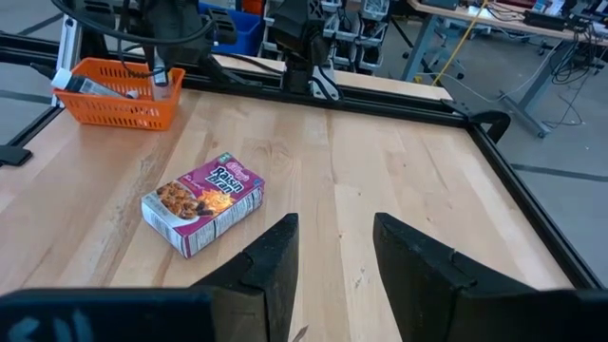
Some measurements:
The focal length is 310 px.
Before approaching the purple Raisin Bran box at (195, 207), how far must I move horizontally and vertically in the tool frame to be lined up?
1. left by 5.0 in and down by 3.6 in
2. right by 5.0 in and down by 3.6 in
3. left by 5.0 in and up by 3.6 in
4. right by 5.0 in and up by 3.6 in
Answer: 1.
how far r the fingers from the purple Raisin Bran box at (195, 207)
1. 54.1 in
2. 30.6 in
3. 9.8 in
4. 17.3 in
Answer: 3.
